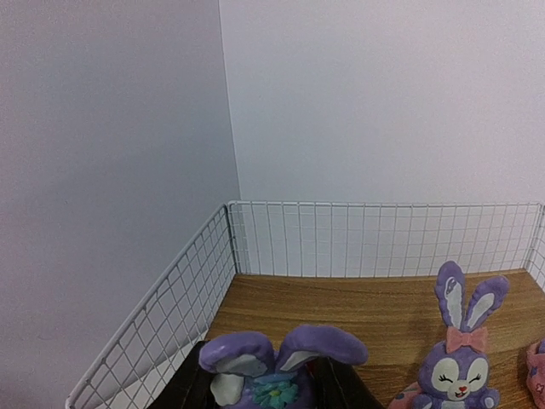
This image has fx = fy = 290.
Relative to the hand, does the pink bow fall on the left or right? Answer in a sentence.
To bring the tool in line with the pink bow, nudge it right.
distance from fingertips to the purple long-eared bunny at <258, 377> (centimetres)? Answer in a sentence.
Distance from the claw tips to the purple long-eared bunny at <258, 377> is estimated at 1.8 cm.
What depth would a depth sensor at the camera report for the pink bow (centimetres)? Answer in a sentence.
The distance between the lens and the pink bow is 10.4 cm.
